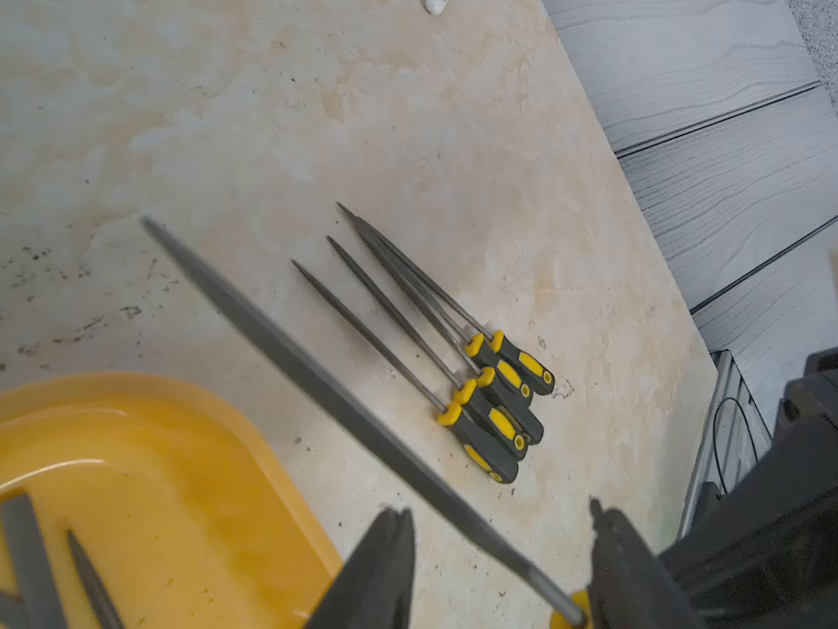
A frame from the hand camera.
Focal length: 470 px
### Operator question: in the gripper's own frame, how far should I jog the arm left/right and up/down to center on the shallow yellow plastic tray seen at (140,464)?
125 mm to the left; 56 mm down

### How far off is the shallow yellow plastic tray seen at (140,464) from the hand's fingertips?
approximately 148 mm

